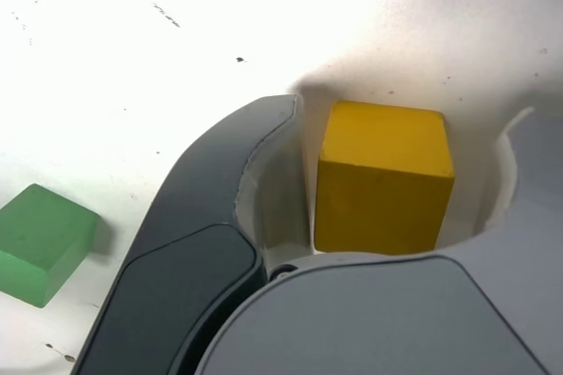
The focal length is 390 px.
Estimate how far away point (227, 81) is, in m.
0.16
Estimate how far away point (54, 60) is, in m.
0.17
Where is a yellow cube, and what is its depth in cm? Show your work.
Location: (385, 176)
Endpoints: (318, 175), (454, 181)
Apparent size = √((454 - 318)² + (181 - 175)²) = 136 px
Physical size ≈ 3.9 cm
Depth = focal length · physical size / apparent size = 390 · 3.9 / 136 = 11.2 cm
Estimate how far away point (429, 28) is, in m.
0.13
